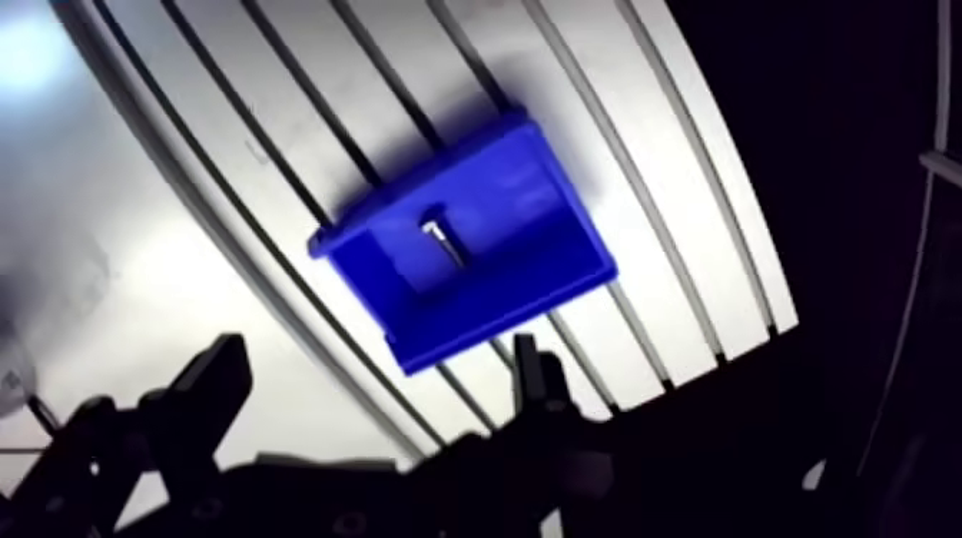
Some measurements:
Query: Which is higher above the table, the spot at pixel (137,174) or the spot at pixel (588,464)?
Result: The spot at pixel (588,464).
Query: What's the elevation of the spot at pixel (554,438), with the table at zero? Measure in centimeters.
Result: 26.0 cm.
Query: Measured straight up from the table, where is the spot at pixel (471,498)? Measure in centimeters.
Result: 28.3 cm.
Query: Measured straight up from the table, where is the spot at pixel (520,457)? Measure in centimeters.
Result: 27.1 cm.
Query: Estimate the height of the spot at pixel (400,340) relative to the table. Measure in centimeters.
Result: 3.4 cm.
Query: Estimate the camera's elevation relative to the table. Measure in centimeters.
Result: 34.7 cm.
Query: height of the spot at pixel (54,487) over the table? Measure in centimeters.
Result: 29.4 cm.
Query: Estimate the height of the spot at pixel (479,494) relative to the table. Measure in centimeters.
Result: 28.2 cm.
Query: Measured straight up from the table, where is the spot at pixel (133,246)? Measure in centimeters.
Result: 0.0 cm.
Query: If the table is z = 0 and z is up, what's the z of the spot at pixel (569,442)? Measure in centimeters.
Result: 26.0 cm.
